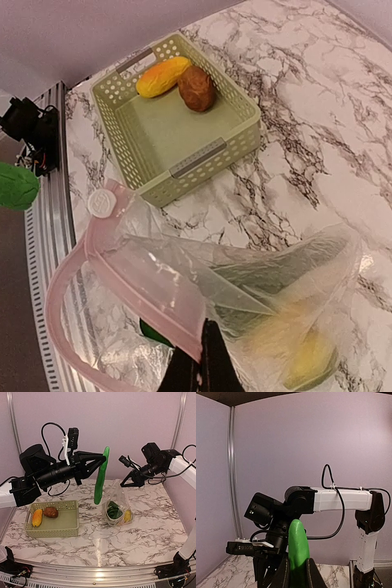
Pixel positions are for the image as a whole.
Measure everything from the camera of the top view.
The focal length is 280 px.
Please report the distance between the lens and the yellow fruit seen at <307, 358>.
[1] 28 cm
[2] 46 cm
[1]
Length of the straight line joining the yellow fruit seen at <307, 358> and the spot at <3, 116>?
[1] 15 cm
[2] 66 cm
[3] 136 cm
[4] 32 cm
[2]
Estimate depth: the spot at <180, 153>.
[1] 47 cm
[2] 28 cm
[1]
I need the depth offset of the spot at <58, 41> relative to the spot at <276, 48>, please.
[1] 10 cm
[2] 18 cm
[1]
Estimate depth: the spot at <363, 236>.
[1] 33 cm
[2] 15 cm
[1]
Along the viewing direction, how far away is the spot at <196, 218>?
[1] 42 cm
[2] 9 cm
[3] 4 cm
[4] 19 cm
[1]
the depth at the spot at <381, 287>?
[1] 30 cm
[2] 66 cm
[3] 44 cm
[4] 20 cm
[1]
